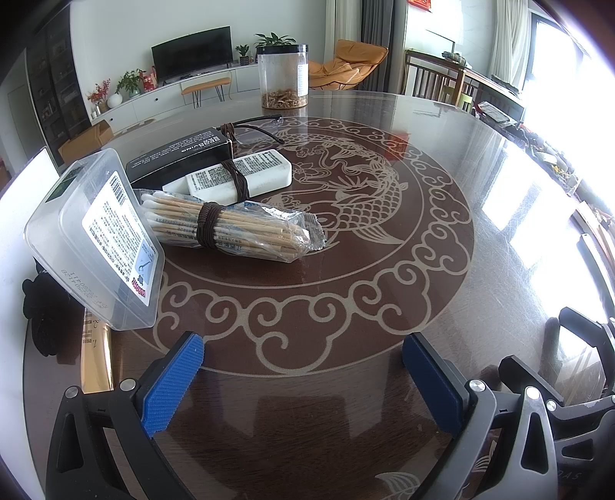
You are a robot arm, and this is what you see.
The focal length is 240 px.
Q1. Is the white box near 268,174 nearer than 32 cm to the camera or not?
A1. Yes.

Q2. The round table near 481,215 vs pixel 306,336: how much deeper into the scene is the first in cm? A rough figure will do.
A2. 6 cm.

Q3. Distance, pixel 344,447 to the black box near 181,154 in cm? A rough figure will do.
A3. 24 cm.

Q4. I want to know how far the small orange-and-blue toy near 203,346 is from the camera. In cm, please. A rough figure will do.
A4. I don't see the small orange-and-blue toy anywhere in the frame.

